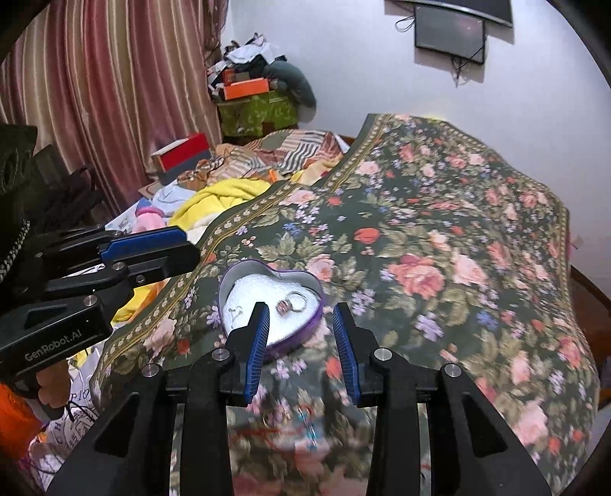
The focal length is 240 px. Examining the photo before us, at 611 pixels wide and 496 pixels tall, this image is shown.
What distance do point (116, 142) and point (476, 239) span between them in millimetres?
1805

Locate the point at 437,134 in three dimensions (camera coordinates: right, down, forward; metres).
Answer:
(0.420, -0.356, 0.554)

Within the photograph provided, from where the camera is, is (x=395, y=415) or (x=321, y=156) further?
(x=321, y=156)

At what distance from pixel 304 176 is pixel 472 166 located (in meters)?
0.496

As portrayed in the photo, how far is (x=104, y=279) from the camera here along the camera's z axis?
0.256 feet

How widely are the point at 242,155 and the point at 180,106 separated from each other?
1026mm

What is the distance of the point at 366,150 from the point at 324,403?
1.839ft

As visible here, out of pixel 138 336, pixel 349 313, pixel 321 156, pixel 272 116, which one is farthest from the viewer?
pixel 272 116

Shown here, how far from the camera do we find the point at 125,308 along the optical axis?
349 mm

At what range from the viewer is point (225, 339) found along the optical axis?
0.692 feet

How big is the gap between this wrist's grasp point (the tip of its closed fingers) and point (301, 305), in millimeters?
79

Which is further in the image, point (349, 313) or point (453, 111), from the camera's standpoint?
point (453, 111)

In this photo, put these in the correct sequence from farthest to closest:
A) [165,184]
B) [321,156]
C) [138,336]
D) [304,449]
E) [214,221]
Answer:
[165,184], [321,156], [214,221], [138,336], [304,449]

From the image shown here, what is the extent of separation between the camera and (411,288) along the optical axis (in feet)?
0.705

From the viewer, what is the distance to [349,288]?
0.239 m

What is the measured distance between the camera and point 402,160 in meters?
0.523

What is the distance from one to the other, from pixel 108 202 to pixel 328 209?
165.9 cm

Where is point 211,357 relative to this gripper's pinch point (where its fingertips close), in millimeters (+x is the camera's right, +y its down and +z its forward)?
(-32, 1, -54)

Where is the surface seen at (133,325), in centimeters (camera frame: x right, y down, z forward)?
(-23.5, 10.5, 26.7)

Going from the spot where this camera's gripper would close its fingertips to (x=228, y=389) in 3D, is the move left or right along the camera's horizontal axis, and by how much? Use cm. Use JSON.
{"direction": "left", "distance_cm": 2.4}

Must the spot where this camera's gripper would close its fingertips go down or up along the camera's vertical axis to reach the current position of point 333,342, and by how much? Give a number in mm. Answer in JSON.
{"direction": "down", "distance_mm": 49}

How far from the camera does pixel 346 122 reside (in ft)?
4.767

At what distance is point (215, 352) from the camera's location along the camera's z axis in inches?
3.06

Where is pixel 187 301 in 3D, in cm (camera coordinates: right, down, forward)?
(-13.4, 6.1, 26.2)

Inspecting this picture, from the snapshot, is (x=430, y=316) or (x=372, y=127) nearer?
(x=430, y=316)

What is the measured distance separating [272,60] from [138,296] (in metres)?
1.551

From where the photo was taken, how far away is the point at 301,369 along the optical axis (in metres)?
0.192
